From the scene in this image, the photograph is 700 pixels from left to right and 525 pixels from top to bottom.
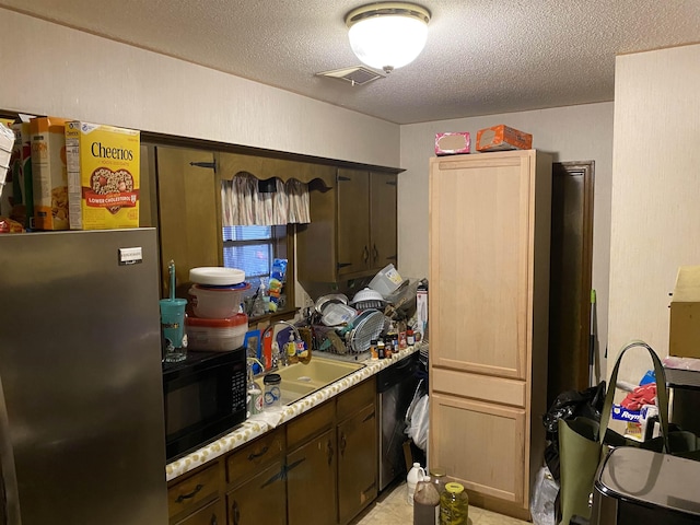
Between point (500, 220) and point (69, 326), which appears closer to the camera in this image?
point (69, 326)

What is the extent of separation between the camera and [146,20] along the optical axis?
1819 millimetres

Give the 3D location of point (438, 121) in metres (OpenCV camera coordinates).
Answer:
(0.65, -1.04, 3.90)

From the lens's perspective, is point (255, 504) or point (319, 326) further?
point (319, 326)

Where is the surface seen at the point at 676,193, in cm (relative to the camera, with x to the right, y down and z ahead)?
(137, -29, 220)

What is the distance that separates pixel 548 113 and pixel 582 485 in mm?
3019

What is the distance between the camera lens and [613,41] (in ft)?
6.92

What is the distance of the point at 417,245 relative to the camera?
407 cm

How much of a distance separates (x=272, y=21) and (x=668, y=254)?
1.87m

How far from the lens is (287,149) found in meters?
2.90

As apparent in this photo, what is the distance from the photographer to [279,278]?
327 centimetres

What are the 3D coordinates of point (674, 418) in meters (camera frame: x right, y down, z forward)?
(0.70, 0.34, 1.14)

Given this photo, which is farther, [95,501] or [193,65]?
[193,65]

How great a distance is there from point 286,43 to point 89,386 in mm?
1436

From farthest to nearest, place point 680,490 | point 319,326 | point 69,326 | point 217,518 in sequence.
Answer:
point 319,326, point 217,518, point 69,326, point 680,490

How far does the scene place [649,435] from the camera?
3.74ft

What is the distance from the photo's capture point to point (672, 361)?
3.76 ft

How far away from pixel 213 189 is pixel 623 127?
186 cm

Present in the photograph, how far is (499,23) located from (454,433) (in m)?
2.33

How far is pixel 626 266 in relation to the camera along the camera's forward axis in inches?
92.3

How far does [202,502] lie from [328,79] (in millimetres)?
2002

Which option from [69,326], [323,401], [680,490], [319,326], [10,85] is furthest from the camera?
[319,326]

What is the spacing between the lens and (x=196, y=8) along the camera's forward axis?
5.61 ft
